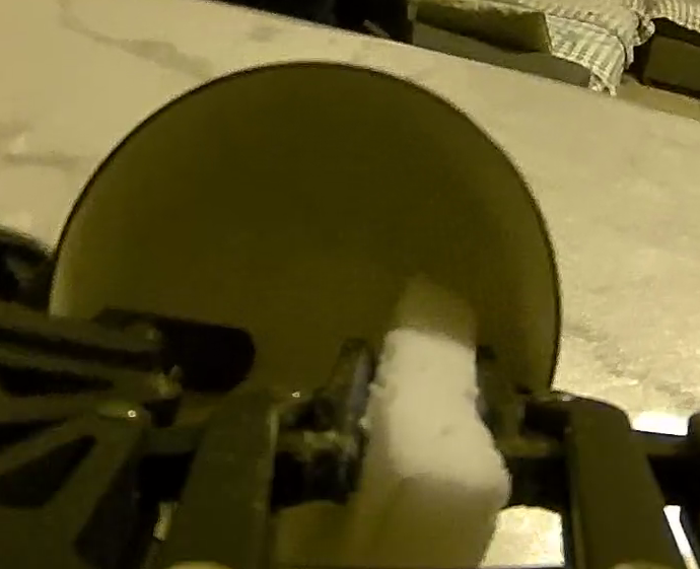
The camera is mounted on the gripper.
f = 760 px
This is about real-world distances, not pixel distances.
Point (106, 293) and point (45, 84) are 0.341 m apart.
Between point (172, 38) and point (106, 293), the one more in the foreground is point (106, 293).
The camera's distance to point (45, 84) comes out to 0.439 m.
